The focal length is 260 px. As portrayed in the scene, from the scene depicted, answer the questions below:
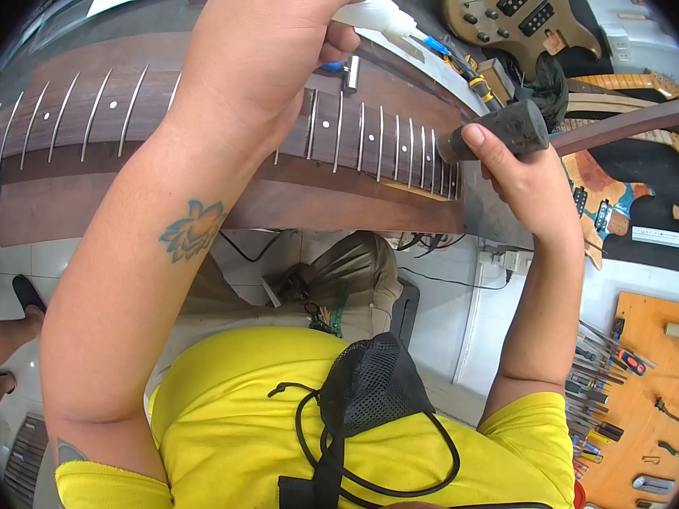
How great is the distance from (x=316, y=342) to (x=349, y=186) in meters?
0.255

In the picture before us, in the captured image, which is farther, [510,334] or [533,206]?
[510,334]

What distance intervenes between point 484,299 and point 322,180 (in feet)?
2.602

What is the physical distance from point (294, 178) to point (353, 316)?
14.41 inches

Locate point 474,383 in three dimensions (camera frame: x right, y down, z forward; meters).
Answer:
(0.482, 0.456, 0.758)

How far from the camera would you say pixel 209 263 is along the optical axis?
42.1 centimetres

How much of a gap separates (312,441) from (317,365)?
119mm

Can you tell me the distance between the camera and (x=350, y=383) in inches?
9.06

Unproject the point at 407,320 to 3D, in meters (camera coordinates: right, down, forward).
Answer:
(0.274, 0.262, 0.998)

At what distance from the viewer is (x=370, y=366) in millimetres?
240

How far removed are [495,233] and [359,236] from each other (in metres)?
0.333

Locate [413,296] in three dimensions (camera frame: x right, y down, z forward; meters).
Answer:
(0.294, 0.165, 1.003)

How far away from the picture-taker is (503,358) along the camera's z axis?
0.302 meters

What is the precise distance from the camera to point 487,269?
77.4 cm

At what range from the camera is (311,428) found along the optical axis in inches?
8.23

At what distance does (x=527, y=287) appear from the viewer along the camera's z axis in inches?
9.55

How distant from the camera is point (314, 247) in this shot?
3.466 feet

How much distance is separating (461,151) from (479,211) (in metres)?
0.190

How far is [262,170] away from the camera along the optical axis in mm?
180
